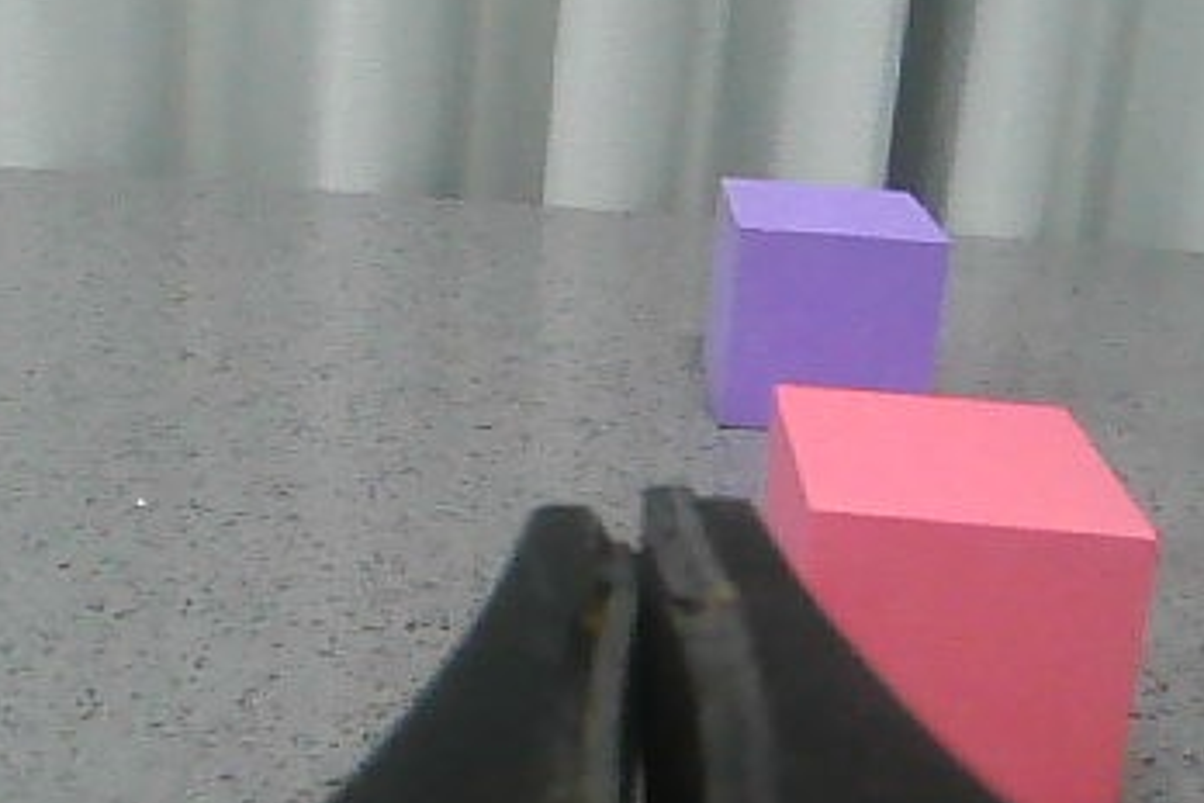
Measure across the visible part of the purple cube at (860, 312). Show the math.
Physical size ~ 6.7 cm
Edges: (710, 300), (944, 320)
Size in pixels = sqrt((944 - 710)**2 + (320 - 300)**2) = 235 px
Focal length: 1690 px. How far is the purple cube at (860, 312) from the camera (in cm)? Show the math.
Depth = focal length * physical size / size in pixels = 1690 * 6.7 / 235 = 48.2 cm
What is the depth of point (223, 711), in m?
0.323
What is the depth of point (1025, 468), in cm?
31.2
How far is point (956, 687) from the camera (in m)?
0.296
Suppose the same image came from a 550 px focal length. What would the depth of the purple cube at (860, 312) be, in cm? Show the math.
Depth = focal length * physical size / size in pixels = 550 * 6.7 / 235 = 15.7 cm
